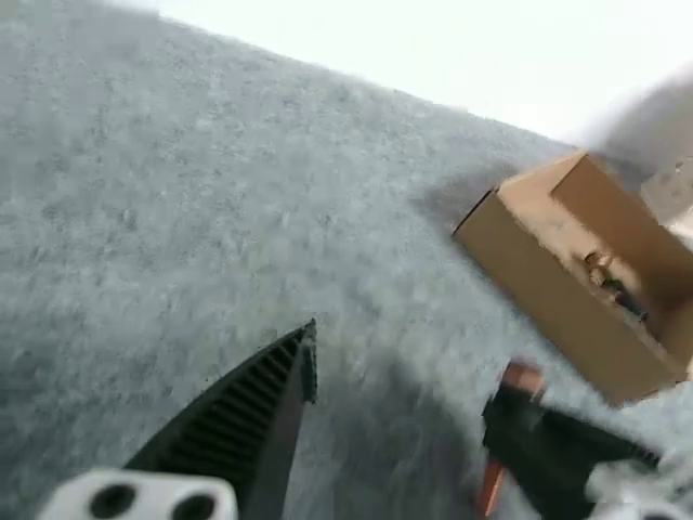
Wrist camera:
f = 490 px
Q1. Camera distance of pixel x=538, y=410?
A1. Pixel x=538, y=410 sits about 0.205 metres away.

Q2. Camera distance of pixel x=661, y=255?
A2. Pixel x=661, y=255 sits about 0.394 metres away.

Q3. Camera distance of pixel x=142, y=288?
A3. Pixel x=142, y=288 sits about 0.221 metres away.

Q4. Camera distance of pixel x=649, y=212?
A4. Pixel x=649, y=212 sits about 0.392 metres away.

